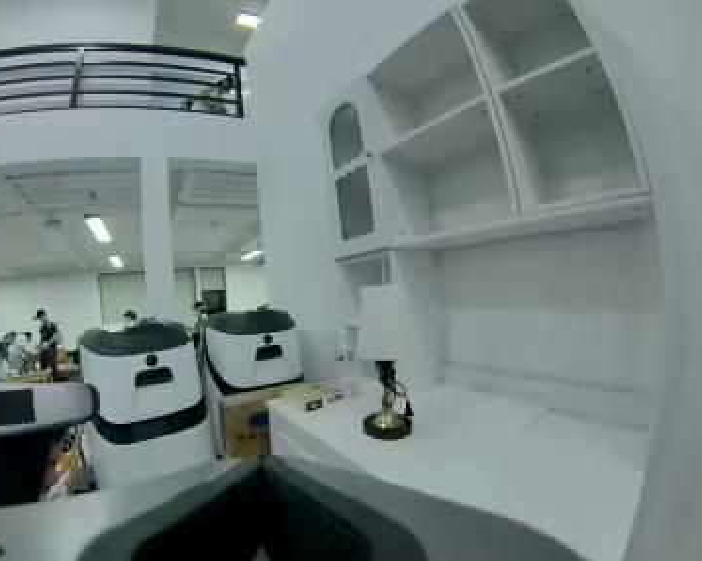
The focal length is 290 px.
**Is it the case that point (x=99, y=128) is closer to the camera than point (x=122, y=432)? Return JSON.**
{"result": false}

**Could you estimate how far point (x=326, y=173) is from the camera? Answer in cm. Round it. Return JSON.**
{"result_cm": 124}

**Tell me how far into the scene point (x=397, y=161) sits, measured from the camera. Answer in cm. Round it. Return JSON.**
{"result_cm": 106}

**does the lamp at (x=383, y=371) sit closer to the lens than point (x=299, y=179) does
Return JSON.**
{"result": true}

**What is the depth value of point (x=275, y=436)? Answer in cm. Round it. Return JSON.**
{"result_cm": 93}

